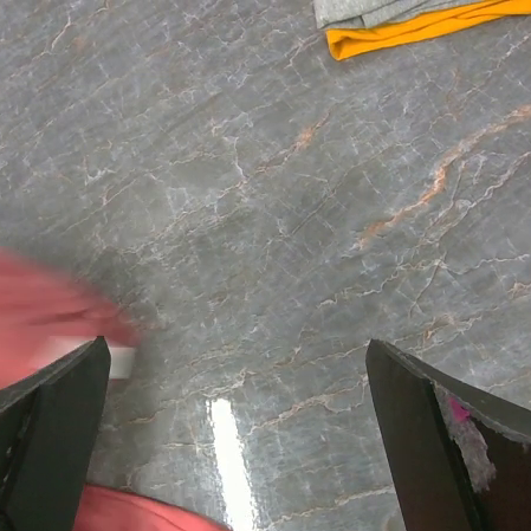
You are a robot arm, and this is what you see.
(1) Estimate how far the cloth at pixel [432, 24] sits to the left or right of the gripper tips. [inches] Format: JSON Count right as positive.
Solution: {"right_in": 6.0}
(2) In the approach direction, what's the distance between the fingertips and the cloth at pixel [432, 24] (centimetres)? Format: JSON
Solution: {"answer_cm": 30.8}
